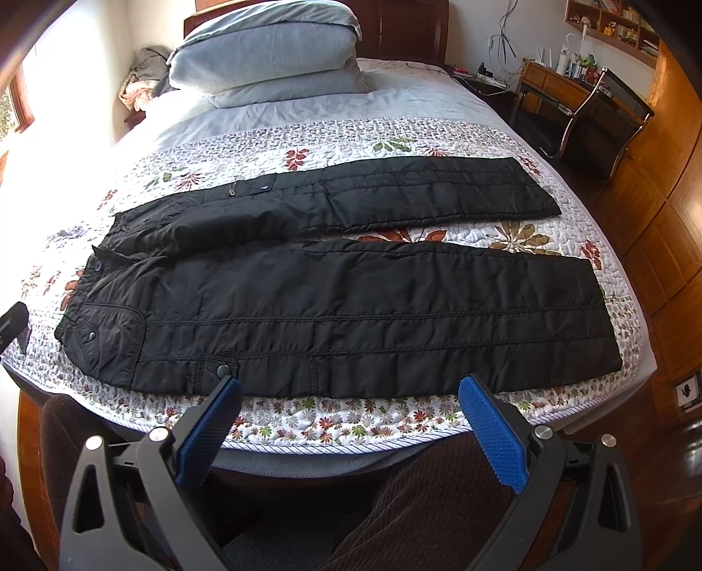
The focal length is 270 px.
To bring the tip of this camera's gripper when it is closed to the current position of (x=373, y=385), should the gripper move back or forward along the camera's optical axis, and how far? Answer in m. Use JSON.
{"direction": "forward", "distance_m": 0.143}

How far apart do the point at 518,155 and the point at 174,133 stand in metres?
1.191

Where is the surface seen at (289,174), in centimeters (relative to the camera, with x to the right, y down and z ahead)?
(-12.5, -24.9, 49.2)

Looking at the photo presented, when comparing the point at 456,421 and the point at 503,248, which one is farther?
the point at 503,248

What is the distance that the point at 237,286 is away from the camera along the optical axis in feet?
1.102

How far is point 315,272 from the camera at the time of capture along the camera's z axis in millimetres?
345

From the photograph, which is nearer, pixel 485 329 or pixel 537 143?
pixel 485 329

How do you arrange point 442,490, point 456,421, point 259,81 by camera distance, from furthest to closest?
point 259,81 → point 456,421 → point 442,490

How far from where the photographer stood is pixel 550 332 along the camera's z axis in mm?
281

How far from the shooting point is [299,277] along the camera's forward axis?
0.342m

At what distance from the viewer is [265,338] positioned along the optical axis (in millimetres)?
298

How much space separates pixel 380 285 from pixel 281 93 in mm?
948

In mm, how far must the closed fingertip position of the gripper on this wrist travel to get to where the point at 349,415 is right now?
163

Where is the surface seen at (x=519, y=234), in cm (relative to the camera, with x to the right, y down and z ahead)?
(29.1, -11.1, 39.4)

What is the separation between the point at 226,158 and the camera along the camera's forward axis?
1.938 ft

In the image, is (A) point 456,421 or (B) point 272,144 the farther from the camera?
(B) point 272,144

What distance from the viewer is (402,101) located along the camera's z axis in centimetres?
76.9

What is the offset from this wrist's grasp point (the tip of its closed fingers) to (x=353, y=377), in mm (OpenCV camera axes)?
(1, 47, 148)

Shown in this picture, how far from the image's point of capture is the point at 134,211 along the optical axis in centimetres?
45.4

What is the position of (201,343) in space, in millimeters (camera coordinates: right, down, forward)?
(-184, 56, 292)

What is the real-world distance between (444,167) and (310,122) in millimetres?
455

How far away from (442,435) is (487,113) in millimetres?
1060

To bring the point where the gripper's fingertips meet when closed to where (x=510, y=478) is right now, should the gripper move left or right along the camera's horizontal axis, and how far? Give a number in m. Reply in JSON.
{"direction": "right", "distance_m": 0.050}

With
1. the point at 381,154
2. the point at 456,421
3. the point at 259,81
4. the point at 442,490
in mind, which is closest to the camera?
the point at 442,490

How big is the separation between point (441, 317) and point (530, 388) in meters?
0.143

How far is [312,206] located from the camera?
1.312 ft

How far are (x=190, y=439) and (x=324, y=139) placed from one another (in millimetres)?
706
